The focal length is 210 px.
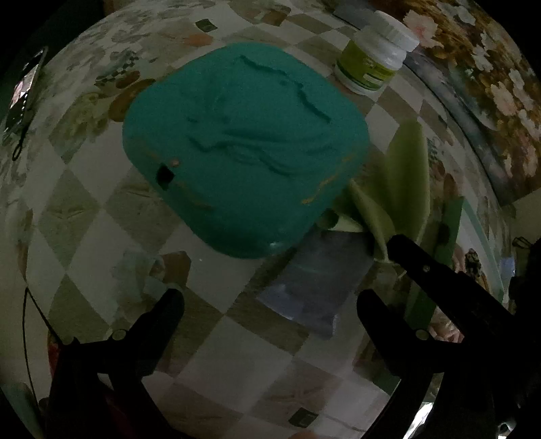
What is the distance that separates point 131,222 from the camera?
0.409 feet

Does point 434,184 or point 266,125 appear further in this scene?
point 434,184

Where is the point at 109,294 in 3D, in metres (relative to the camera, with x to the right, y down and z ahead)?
(-0.118, 0.046, 0.114)

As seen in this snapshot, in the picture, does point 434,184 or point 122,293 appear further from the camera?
point 434,184

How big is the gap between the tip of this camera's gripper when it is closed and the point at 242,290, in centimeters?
2.0

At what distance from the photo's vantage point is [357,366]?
146 millimetres

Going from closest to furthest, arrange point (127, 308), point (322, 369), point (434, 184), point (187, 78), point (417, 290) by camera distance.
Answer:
point (187, 78) → point (127, 308) → point (322, 369) → point (417, 290) → point (434, 184)

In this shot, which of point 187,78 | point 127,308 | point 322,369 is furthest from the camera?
point 322,369

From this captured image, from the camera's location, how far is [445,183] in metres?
0.198

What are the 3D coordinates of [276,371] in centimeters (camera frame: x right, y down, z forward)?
(0.5, 10.6, 13.2)

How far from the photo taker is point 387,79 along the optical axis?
0.148m

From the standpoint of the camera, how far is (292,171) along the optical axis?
59mm

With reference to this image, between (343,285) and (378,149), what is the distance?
140 mm

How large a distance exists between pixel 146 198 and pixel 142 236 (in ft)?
0.090

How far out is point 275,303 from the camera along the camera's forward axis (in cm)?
13.5

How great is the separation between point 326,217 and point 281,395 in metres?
0.144

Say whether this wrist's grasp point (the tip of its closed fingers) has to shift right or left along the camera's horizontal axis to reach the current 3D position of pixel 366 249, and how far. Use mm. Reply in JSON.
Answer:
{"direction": "right", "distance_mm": 73}

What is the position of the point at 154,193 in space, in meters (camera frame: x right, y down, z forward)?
(-0.083, -0.028, 0.130)

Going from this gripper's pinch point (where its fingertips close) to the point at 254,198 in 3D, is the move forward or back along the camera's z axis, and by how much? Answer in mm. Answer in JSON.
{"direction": "back", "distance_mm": 74}

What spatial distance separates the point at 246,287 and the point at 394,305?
13.9 cm

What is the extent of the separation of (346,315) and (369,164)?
0.446ft

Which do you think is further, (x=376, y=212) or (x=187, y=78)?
(x=376, y=212)

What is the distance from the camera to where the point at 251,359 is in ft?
0.426

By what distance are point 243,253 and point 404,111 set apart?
28.7 centimetres

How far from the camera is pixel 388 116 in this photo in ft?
0.619

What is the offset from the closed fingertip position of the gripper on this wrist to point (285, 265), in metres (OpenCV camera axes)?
(0.011, -0.011, 0.014)

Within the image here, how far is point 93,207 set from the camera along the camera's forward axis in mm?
117
